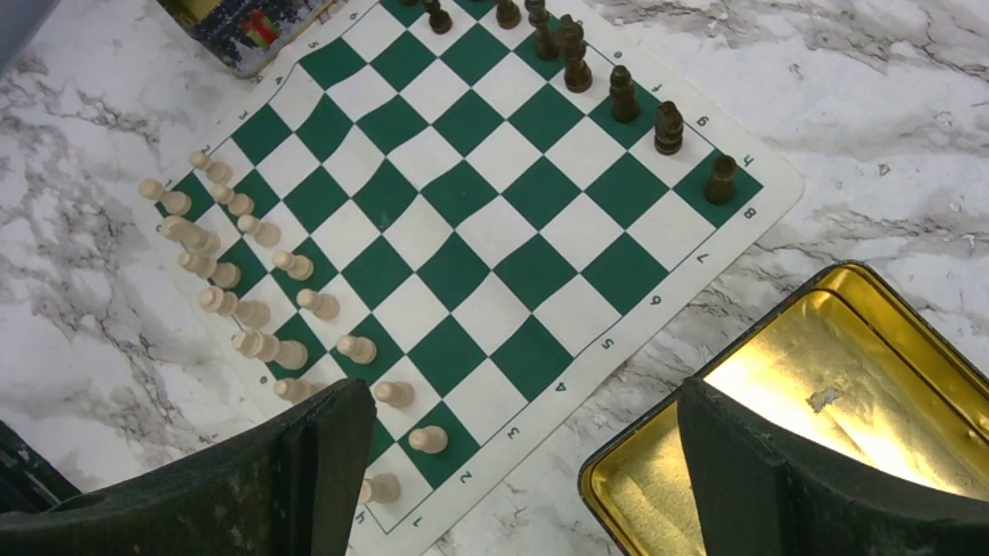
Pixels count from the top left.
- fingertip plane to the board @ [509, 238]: 18.4 centimeters.
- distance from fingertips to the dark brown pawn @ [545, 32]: 28.9 centimeters.
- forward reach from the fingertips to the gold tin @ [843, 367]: 9.1 centimeters.
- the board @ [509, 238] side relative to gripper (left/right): Left.
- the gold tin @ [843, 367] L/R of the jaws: Right.
